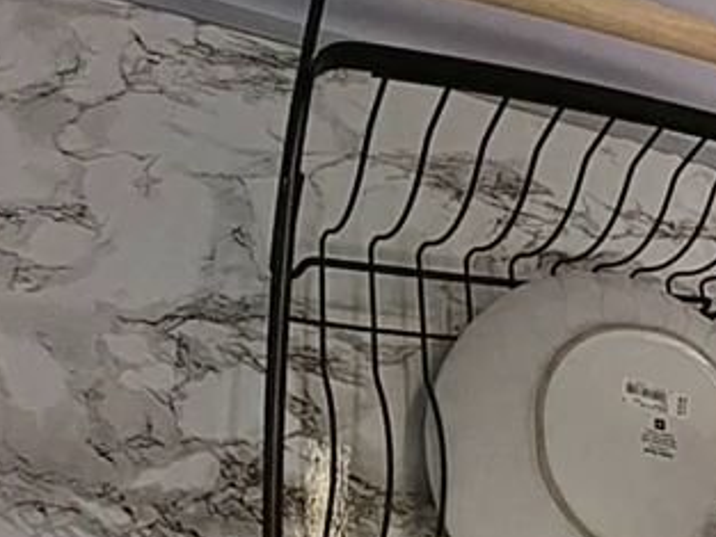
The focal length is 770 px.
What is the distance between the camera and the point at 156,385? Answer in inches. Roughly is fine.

15 inches

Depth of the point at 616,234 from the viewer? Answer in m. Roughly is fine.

0.49 metres

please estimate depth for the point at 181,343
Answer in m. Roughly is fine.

0.38 metres

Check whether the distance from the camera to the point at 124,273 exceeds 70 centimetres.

no

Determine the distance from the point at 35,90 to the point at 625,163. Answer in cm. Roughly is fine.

39 centimetres

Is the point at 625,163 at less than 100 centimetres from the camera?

yes

